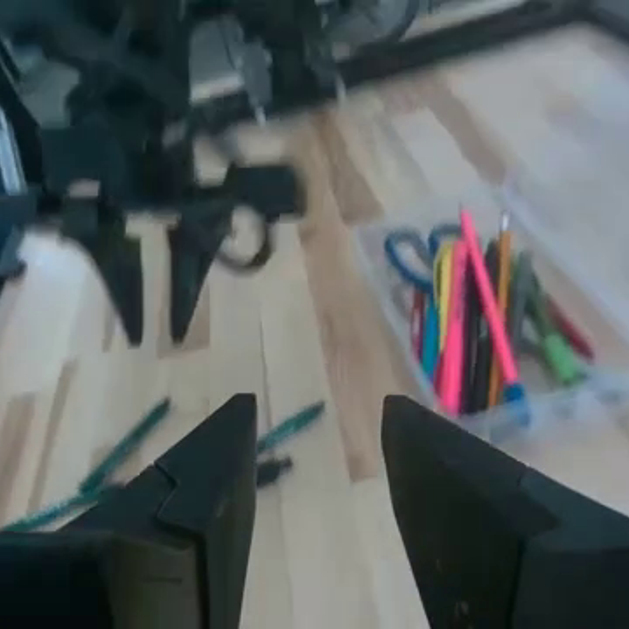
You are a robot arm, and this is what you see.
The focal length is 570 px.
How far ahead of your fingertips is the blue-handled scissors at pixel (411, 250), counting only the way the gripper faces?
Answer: 365 mm or so.
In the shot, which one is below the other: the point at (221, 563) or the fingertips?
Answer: The point at (221, 563) appears below the fingertips in the shot.
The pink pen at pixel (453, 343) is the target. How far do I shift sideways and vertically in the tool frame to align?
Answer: You'd move 105 mm right and 83 mm down.
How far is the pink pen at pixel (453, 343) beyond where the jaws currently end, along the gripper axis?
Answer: 233 mm along the approach axis.
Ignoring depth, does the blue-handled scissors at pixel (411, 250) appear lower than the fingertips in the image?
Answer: No.
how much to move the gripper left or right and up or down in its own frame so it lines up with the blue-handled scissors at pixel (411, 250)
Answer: Go 107 mm right and 56 mm down.
